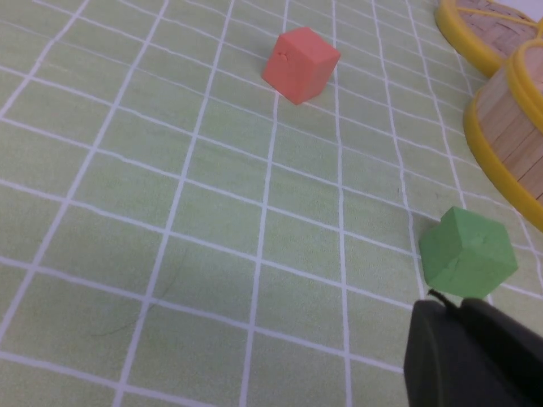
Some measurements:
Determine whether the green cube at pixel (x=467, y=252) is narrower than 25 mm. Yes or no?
no
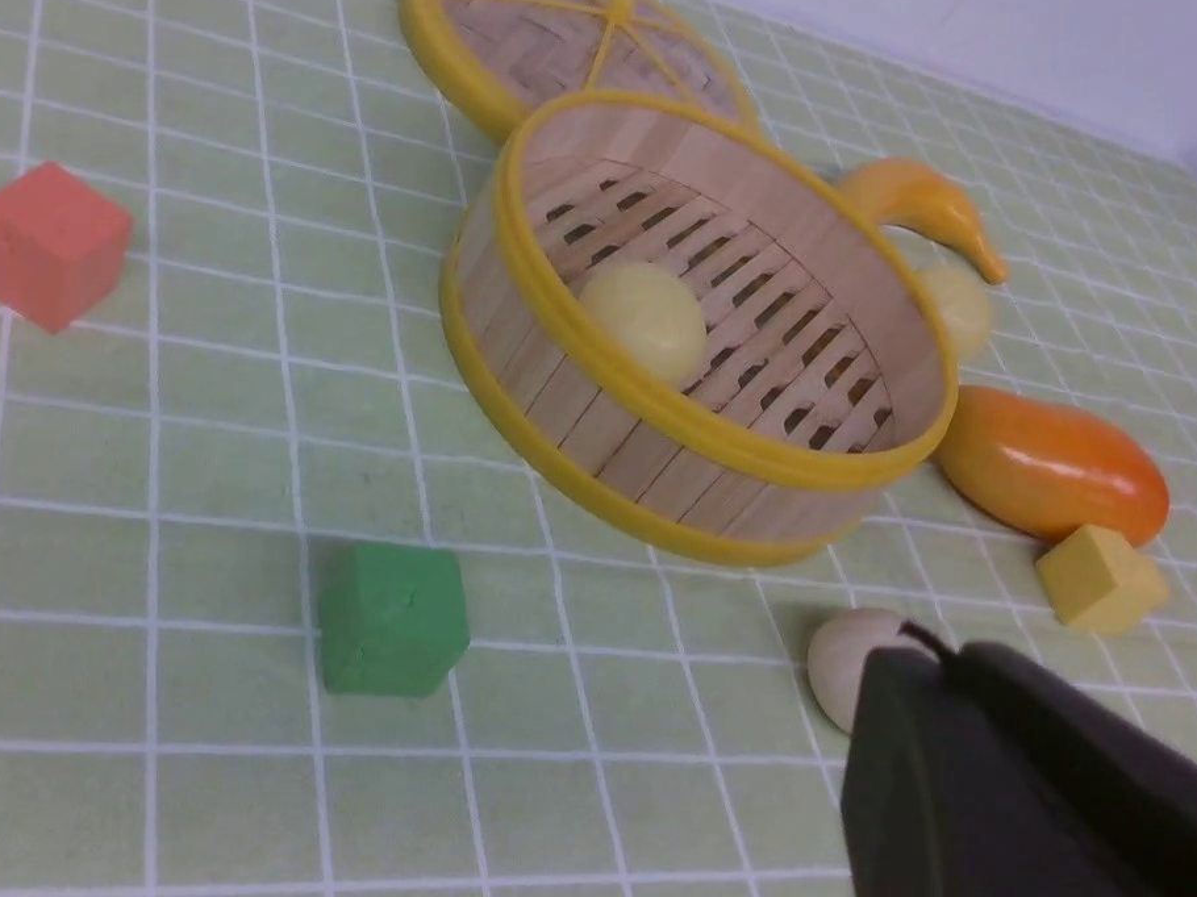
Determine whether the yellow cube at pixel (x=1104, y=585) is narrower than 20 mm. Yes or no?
no
